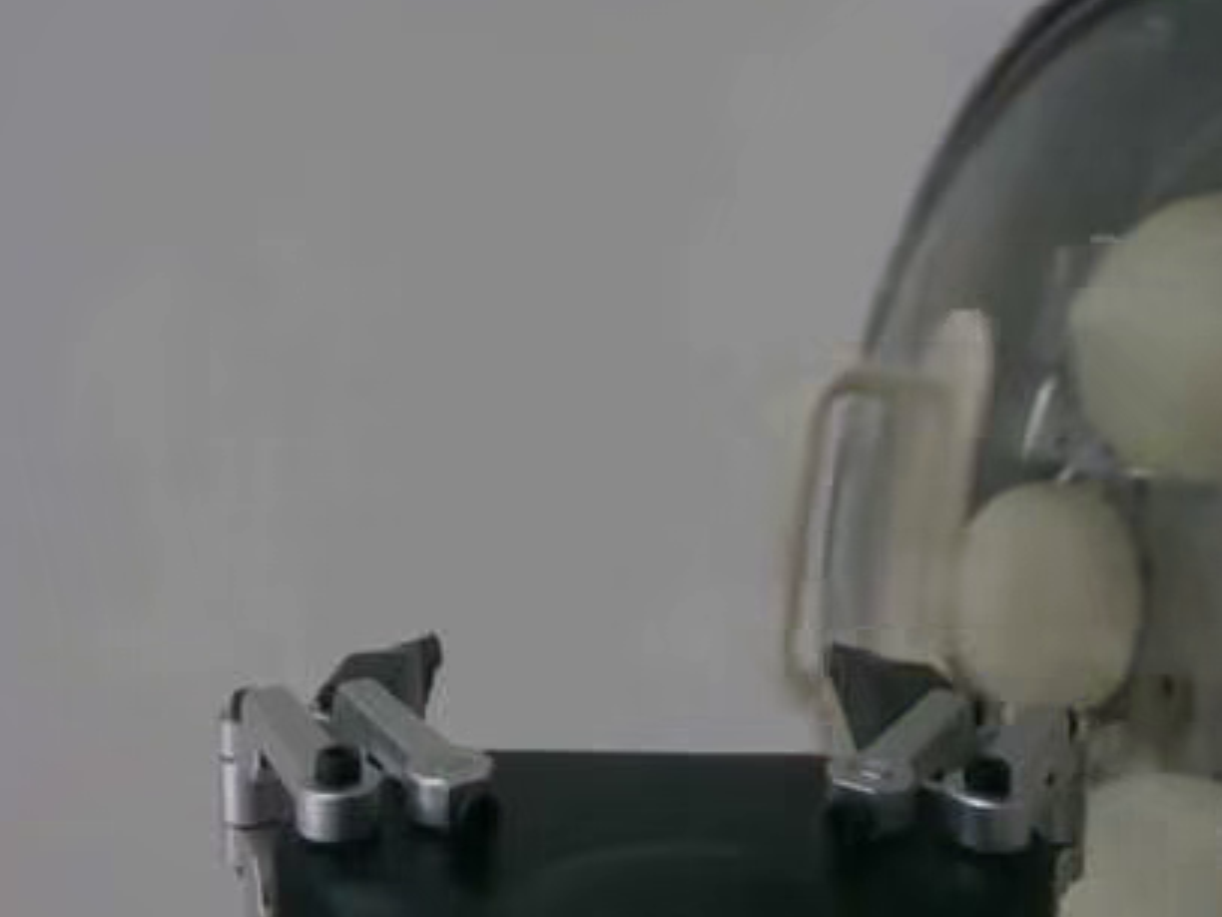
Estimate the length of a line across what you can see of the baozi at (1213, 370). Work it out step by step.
Real span ≈ 7.5 cm
Endpoints: (1213, 196), (1213, 480)
Apparent span = 480 − 196 = 284 px
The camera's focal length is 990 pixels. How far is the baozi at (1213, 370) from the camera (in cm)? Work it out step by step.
Distance from the camera = focal length × real span ÷ apparent span = 990 × 7.5 ÷ 284 = 26.1 cm
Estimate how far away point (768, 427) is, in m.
0.533
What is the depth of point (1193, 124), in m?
0.280
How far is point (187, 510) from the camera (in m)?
0.510
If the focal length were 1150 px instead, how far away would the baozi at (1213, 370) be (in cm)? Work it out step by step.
Distance from the camera = focal length × real span ÷ apparent span = 1150 × 7.5 ÷ 284 = 30.4 cm
